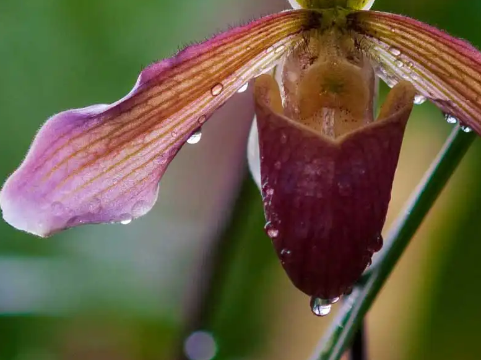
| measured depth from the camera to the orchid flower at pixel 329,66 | 6 inches. |
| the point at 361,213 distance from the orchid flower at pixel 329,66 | 1 inch. |
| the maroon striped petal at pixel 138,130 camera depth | 6 inches. |
